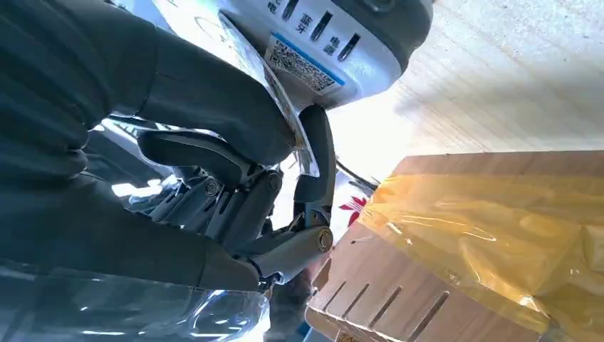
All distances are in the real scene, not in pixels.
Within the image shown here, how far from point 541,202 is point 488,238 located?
0.021m

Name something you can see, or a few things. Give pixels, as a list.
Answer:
- sensor (335, 39)
- clear glossy sleeve (299, 148)

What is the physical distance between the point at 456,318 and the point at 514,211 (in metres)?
0.042

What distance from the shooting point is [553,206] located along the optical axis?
9.6 centimetres

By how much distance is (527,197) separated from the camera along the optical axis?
0.106 metres

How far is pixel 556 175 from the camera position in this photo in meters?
0.102

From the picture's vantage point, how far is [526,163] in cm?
11.7

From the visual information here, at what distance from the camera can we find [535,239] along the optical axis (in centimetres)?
9.4

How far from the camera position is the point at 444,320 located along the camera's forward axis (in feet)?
0.346

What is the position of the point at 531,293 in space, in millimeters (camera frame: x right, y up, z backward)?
(64, -34, -86)

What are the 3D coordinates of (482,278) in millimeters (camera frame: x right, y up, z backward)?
(60, -35, -103)

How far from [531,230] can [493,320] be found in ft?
0.102

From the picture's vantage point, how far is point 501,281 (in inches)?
3.77

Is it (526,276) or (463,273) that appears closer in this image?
(526,276)

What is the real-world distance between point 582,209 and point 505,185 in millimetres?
31

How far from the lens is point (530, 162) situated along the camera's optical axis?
11.5cm
